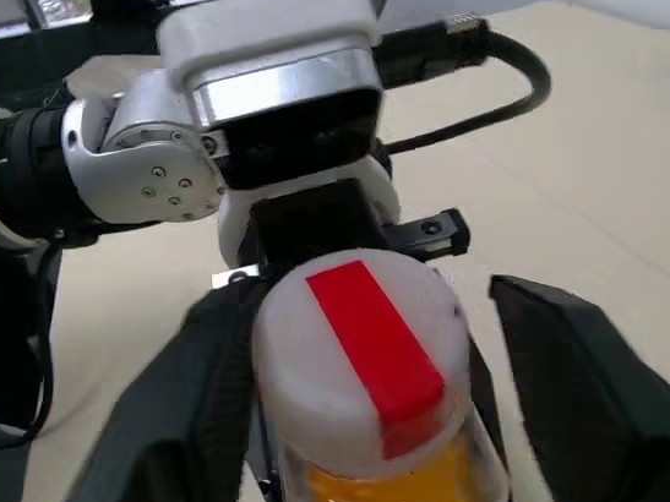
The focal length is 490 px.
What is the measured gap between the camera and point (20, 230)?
0.735 feet

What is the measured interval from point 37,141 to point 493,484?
8.53 inches

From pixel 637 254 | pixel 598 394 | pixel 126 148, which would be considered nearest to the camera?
pixel 598 394

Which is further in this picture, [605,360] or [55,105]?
[55,105]

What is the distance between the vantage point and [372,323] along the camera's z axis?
0.088 metres

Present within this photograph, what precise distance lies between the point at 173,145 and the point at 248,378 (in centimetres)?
14.2

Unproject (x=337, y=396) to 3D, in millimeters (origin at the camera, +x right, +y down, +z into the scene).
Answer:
(1, 24, 79)

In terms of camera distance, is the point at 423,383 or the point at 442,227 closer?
the point at 423,383

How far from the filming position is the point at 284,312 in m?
0.091

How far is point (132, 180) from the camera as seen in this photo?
0.682ft

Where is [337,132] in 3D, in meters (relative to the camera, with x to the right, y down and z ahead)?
(0.001, -0.029, 0.119)

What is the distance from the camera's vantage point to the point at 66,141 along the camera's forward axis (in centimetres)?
20.1

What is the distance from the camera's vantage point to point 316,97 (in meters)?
0.100

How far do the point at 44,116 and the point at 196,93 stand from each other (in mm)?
150

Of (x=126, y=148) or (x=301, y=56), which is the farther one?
(x=126, y=148)

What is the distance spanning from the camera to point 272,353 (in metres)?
0.085

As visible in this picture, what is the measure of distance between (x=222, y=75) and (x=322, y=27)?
2.3 cm

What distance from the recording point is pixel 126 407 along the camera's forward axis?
0.209 feet

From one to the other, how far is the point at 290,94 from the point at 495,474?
0.092 metres

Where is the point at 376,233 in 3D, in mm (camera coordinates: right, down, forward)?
(12, -5, 140)

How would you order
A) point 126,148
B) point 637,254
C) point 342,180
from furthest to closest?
point 637,254 > point 126,148 > point 342,180

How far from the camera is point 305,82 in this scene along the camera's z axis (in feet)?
0.329

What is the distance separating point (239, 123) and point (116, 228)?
16.6 cm
